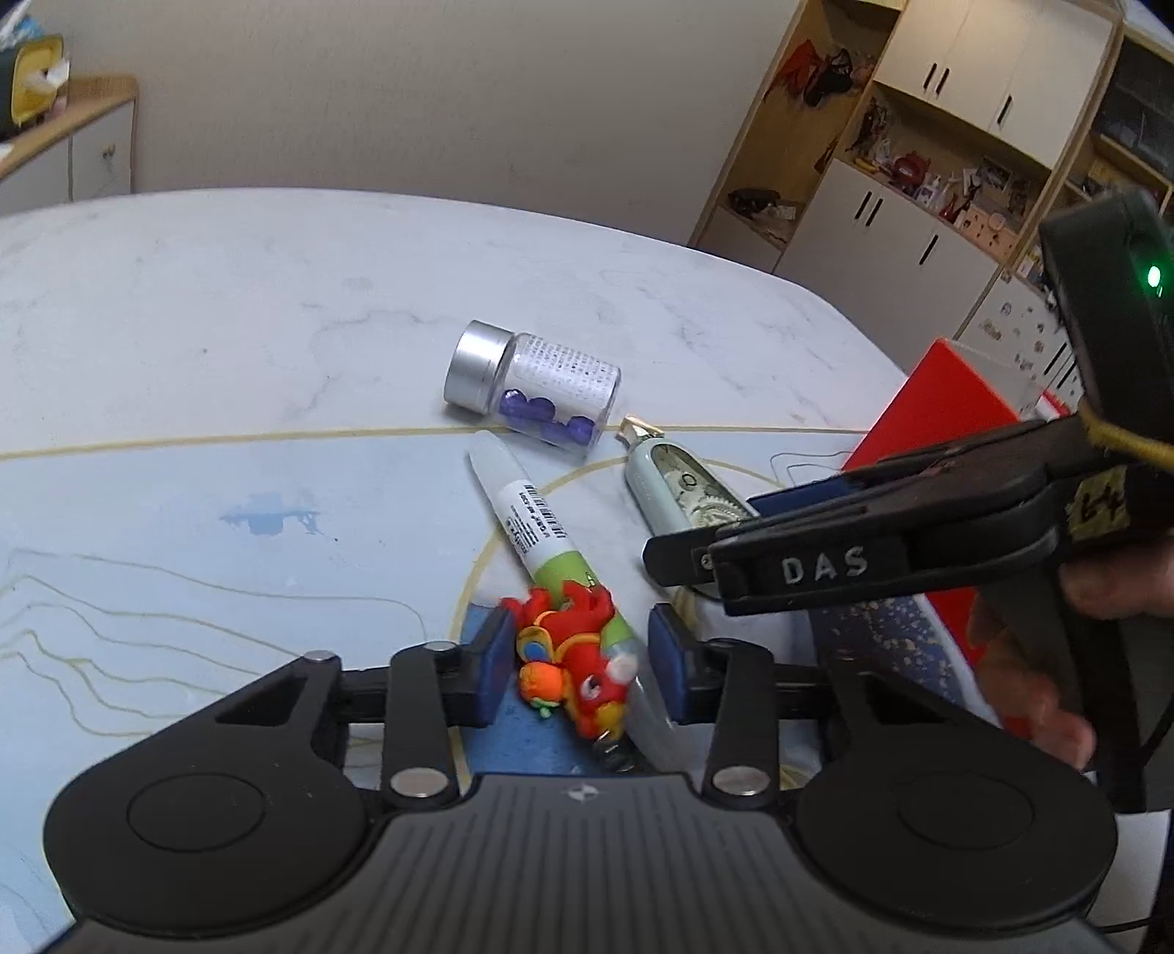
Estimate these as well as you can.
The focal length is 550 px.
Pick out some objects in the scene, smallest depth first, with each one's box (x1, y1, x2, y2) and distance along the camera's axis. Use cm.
- white green tube: [469, 431, 685, 772]; 18.0 cm
- red box: [845, 339, 1020, 665]; 24.8 cm
- white cabinet: [776, 161, 997, 371]; 183.6 cm
- white cabinet: [697, 206, 781, 272]; 270.9 cm

